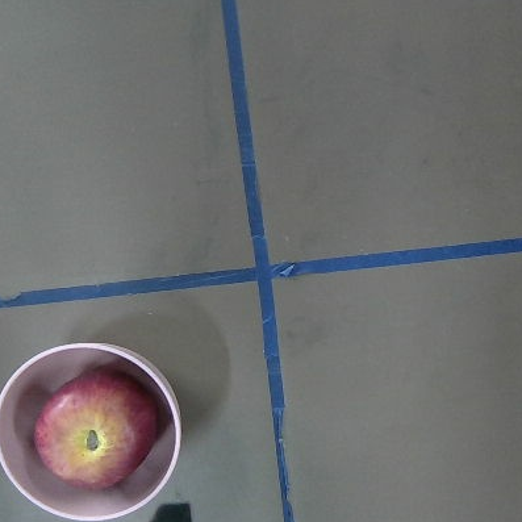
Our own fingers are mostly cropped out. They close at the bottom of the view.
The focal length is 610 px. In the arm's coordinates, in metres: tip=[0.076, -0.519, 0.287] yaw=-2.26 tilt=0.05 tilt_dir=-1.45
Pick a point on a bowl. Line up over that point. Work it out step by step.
Bowl: pixel (55, 366)
Going straight down, the gripper lands at: (334, 348)
Error right in the image ≈ -0.190 m
Error up in the image ≈ -0.002 m
Image right, in the arm's axes = (cos(yaw), sin(yaw)) = (cos(-2.26), sin(-2.26)) = (-0.636, -0.772)
Image up, in the arm's axes = (-sin(yaw), cos(yaw)) = (0.772, -0.636)
Move = error right · image right + error up · image up = -0.190 · (-0.636, -0.772) + (-0.002) · (0.772, -0.636) = (0.119, 0.148) m
New position = tip + move = (0.076, -0.519) + (0.119, 0.148) = (0.195, -0.371) m
Distance to move = √(0.119² + 0.148²) = 0.190 m
Lined up to begin with (within 0.02 m)? 0.190 ≥ 0.02, so no
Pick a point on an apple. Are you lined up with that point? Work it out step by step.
Apple: pixel (96, 424)
Going straight down, the gripper lands at: (334, 348)
Error right in the image ≈ -0.151 m
Error up in the image ≈ -0.034 m
Image right, in the arm's axes = (cos(yaw), sin(yaw)) = (cos(-2.26), sin(-2.26)) = (-0.636, -0.772)
Image up, in the arm's axes = (-sin(yaw), cos(yaw)) = (0.772, -0.636)
Move = error right · image right + error up · image up = -0.151 · (-0.636, -0.772) + (-0.034) · (0.772, -0.636) = (0.070, 0.138) m
New position = tip + move = (0.076, -0.519) + (0.070, 0.138) = (0.146, -0.381) m
Distance to move = √(0.070² + 0.138²) = 0.155 m
Lined up (within 0.02 m)? 0.155 ≥ 0.02, so no
